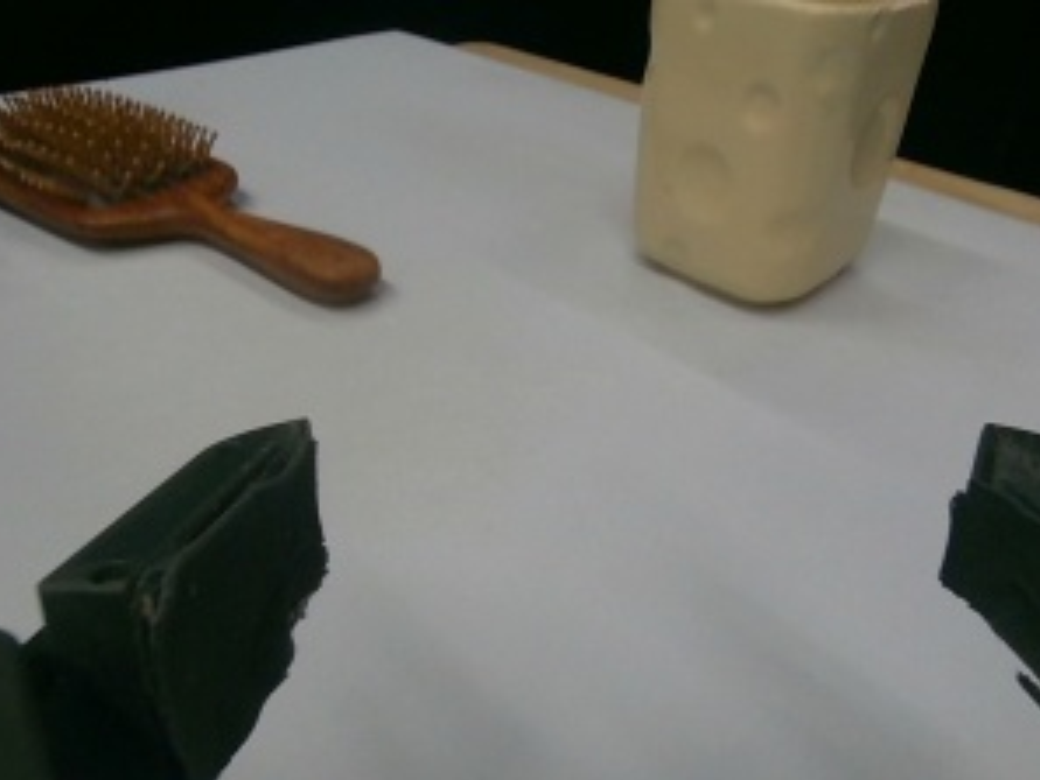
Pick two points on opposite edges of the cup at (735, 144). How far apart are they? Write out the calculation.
Actual size ≈ 9.6 cm
Opposite edges: (638, 136), (889, 157)
Apparent size = √((889 − 638)² + (157 − 136)²) = 252 px
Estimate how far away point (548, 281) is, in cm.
32.0
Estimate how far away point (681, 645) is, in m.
0.181
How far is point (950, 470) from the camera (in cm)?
23.3
